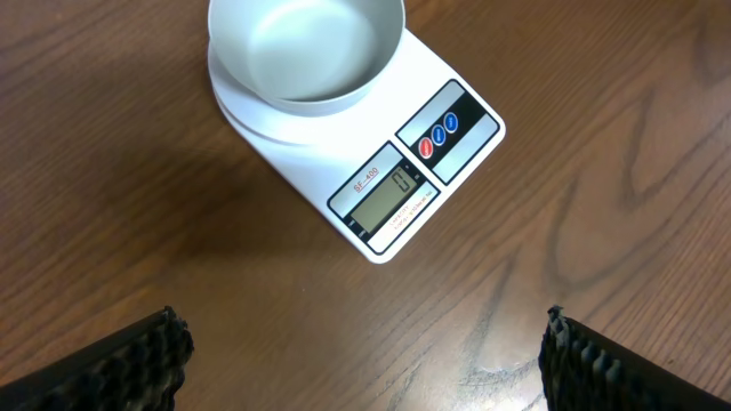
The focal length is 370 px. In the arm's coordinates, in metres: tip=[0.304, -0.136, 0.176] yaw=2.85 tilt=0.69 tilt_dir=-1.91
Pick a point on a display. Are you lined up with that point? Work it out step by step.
Display: pixel (396, 186)
Spot straight below the gripper: (357, 308)
Error right in the picture ≈ 0.028 m
Error up in the picture ≈ 0.087 m
Picture right, in the arm's axes = (cos(yaw), sin(yaw)) = (cos(2.85), sin(2.85)) = (-0.958, 0.287)
Picture up, in the arm's axes = (-sin(yaw), cos(yaw)) = (-0.287, -0.958)
Move = error right · picture right + error up · picture up = 0.028 · (-0.958, 0.287) + 0.087 · (-0.287, -0.958) = (-0.052, -0.075) m
Goal = tip + move = (0.304, -0.136) + (-0.052, -0.075) = (0.252, -0.211) m
Length of the move = √((-0.052)² + (-0.075)²) = 0.091 m
Lined up (within 0.02 m)? 0.091 ≥ 0.02, so no
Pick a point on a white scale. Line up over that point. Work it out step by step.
White scale: pixel (377, 160)
Spot straight below the gripper: (357, 308)
Error right in the picture ≈ 0.013 m
Error up in the picture ≈ 0.106 m
Picture right, in the arm's axes = (cos(yaw), sin(yaw)) = (cos(2.85), sin(2.85)) = (-0.958, 0.287)
Picture up, in the arm's axes = (-sin(yaw), cos(yaw)) = (-0.287, -0.958)
Move = error right · picture right + error up · picture up = 0.013 · (-0.958, 0.287) + 0.106 · (-0.287, -0.958) = (-0.043, -0.098) m
Goal = tip + move = (0.304, -0.136) + (-0.043, -0.098) = (0.261, -0.234) m
Length of the move = √((-0.043)² + (-0.098)²) = 0.107 m
Already lined up (within 0.02 m)? 0.107 ≥ 0.02, so no
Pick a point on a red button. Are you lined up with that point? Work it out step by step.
Red button: pixel (425, 144)
Spot straight below the gripper: (357, 308)
Error right in the picture ≈ 0.050 m
Error up in the picture ≈ 0.120 m
Picture right, in the arm's axes = (cos(yaw), sin(yaw)) = (cos(2.85), sin(2.85)) = (-0.958, 0.287)
Picture up, in the arm's axes = (-sin(yaw), cos(yaw)) = (-0.287, -0.958)
Move = error right · picture right + error up · picture up = 0.050 · (-0.958, 0.287) + 0.120 · (-0.287, -0.958) = (-0.082, -0.101) m
Goal = tip + move = (0.304, -0.136) + (-0.082, -0.101) = (0.222, -0.237) m
Length of the move = √((-0.082)² + (-0.101)²) = 0.130 m
Lined up (within 0.02 m)? 0.130 ≥ 0.02, so no
